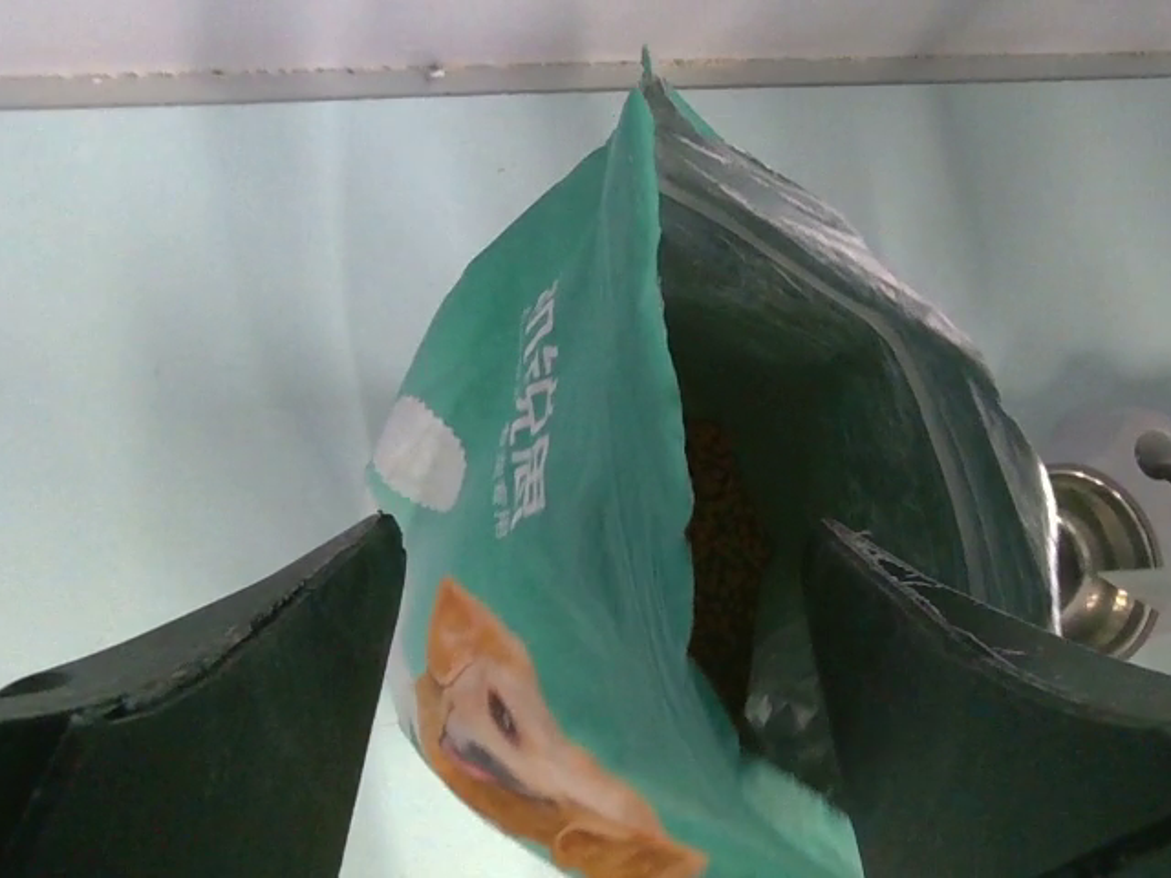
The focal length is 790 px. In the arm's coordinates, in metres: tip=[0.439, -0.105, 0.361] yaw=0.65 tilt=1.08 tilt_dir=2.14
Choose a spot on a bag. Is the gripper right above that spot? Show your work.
Bag: at (553, 723)
Going straight down, the gripper lands at: (592, 534)
Offset right in the picture: about -0.003 m
Offset up in the picture: about -0.040 m
Picture right, in the arm's axes = (cos(yaw), sin(yaw)) = (cos(0.65), sin(0.65)) = (0.796, 0.605)
Picture up, in the arm's axes = (-sin(yaw), cos(yaw)) = (-0.605, 0.796)
Move = offset right * picture right + offset up * picture up = -0.003 * (0.796, 0.605) + (-0.040) * (-0.605, 0.796) = (0.022, -0.034) m
New position = tip + move = (0.439, -0.105) + (0.022, -0.034) = (0.461, -0.139) m
Distance to move = sqrt(0.022^2 + (-0.034)^2) = 0.040 m
Lined up (within 0.02 m)? 0.040 >= 0.02, so no
